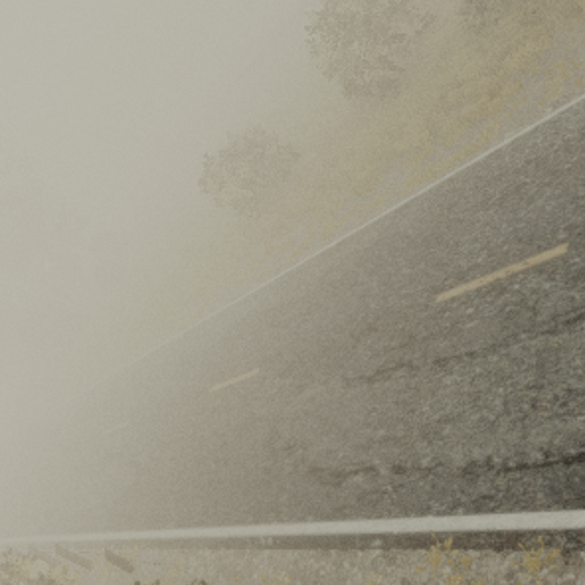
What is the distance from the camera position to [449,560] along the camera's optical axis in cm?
697

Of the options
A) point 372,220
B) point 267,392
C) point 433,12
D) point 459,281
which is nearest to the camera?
point 459,281

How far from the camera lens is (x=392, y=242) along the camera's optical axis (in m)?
12.7

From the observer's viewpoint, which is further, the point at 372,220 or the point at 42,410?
the point at 42,410

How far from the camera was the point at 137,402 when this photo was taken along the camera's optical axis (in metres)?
20.2

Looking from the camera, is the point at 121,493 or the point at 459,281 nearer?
the point at 459,281

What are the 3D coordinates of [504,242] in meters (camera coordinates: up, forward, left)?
(0.75, 9.56, -3.13)

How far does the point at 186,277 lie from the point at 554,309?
20407 millimetres

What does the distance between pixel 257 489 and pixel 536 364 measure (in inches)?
217

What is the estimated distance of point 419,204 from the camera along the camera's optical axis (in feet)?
42.2

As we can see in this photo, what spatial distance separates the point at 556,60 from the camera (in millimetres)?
12487

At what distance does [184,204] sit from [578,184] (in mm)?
33203

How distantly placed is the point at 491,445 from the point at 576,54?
8.26m

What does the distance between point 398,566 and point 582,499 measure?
2.48m

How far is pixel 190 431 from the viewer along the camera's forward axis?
14.9 meters

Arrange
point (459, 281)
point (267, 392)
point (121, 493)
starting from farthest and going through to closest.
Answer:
1. point (121, 493)
2. point (267, 392)
3. point (459, 281)

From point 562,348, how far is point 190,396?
1092 centimetres

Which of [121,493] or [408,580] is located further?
[121,493]

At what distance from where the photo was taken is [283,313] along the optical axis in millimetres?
14917

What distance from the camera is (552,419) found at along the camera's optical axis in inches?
273
